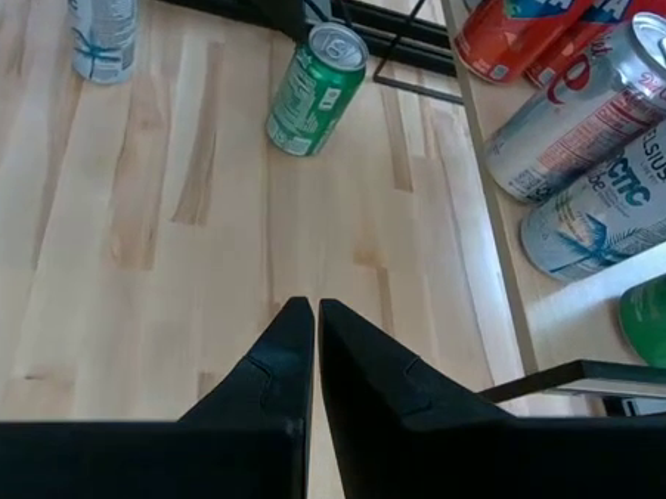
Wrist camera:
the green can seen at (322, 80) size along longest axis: 12 cm
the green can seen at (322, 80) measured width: 6 cm
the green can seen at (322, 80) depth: 40 cm
